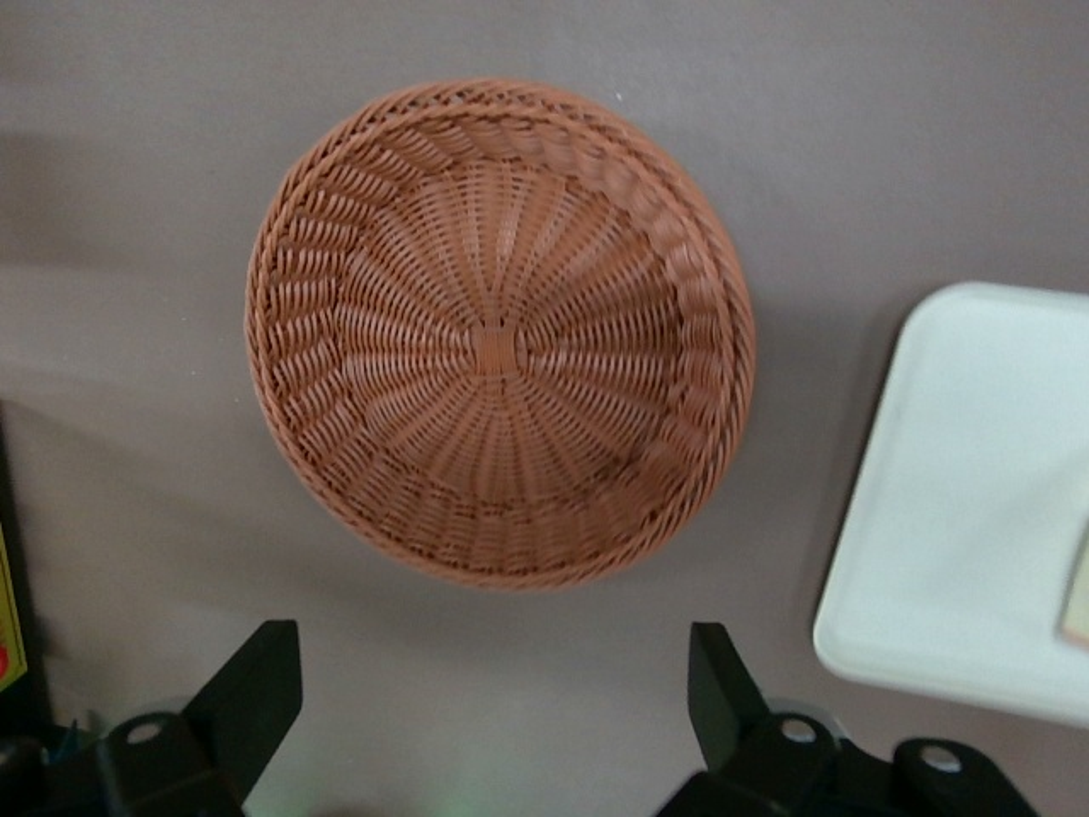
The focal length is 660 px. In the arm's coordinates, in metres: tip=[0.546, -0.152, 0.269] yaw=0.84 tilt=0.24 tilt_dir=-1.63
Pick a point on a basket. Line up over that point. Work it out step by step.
Basket: at (497, 332)
Going straight down, the gripper lands at: (603, 376)
Gap right in the image ≈ -0.065 m
Gap up in the image ≈ 0.026 m
Image right, in the arm's axes = (cos(yaw), sin(yaw)) = (cos(0.84), sin(0.84)) = (0.667, 0.745)
Image up, in the arm's axes = (-sin(yaw), cos(yaw)) = (-0.745, 0.667)
Move = gap right · image right + gap up · image up = -0.065 · (0.667, 0.745) + 0.026 · (-0.745, 0.667) = (-0.063, -0.031) m
Goal = tip + move = (0.546, -0.152) + (-0.063, -0.031) = (0.483, -0.183) m
Length of the move = √((-0.063)² + (-0.031)²) = 0.070 m
Lined up before the move (within 0.02 m)? 0.070 ≥ 0.02, so no
